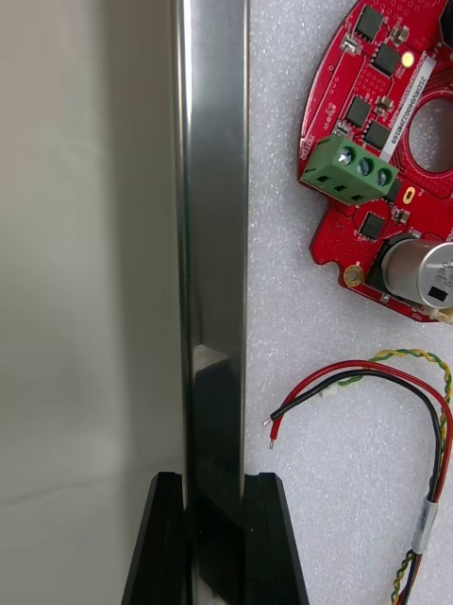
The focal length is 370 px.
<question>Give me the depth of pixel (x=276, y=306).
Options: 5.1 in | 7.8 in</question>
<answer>5.1 in</answer>
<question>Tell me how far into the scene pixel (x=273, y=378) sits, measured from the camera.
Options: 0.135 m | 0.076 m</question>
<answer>0.135 m</answer>
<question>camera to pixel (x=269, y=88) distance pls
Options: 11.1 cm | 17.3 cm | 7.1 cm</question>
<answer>11.1 cm</answer>
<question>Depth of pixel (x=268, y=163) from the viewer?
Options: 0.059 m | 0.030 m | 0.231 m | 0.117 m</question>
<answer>0.117 m</answer>
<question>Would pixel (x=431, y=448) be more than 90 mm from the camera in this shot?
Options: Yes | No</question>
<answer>Yes</answer>
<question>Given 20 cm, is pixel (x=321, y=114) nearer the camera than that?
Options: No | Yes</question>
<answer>Yes</answer>
